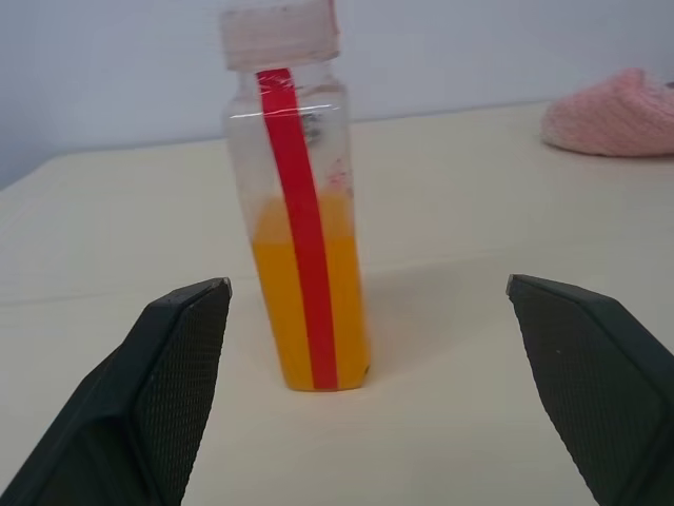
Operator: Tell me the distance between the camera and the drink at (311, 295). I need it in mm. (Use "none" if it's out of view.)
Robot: 170
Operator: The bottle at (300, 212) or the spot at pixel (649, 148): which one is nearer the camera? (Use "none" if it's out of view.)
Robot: bottle at (300, 212)
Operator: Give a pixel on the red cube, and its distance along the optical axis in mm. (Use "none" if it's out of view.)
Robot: none
